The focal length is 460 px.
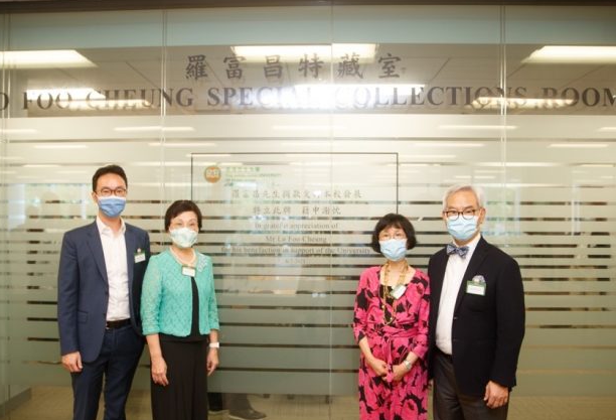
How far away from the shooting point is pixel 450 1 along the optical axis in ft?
10.8

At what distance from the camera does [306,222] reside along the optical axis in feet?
10.6

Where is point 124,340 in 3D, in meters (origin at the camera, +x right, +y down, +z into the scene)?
(-1.12, 0.80, 2.76)

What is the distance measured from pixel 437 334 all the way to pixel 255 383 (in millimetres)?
1396

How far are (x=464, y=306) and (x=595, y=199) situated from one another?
1578 mm

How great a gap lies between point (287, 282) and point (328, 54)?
1635 mm

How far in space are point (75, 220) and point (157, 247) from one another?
65 centimetres

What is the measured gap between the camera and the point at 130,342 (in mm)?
2796

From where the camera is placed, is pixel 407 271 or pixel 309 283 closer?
pixel 407 271

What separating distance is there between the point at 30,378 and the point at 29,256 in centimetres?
89

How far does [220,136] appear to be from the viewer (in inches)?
128

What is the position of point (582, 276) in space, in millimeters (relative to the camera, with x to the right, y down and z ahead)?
(1888, 460, 3220)

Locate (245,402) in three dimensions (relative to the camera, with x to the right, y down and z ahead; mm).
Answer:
(-448, 1366, 3225)

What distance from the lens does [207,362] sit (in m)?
2.79

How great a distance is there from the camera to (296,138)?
3260 millimetres

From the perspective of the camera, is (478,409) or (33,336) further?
(33,336)

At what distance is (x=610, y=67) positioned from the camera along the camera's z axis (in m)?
3.30

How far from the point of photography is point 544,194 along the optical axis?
3.23m

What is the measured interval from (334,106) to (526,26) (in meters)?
1.46

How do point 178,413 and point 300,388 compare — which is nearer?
point 178,413

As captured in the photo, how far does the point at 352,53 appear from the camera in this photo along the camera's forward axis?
130 inches
